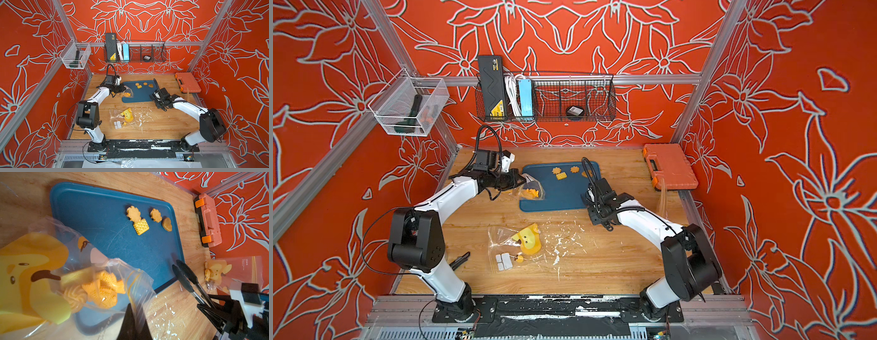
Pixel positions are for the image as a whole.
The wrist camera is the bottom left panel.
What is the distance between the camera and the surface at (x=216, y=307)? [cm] It's 30.4 centimeters away.
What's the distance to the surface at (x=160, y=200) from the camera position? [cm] The camera is 34.3 centimeters from the surface at (x=160, y=200).
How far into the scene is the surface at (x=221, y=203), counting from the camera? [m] 0.594 meters or so.
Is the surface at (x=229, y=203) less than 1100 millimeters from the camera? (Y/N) Y
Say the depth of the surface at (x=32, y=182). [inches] Around 6.3 inches.
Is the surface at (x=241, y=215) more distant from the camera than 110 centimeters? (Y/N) N
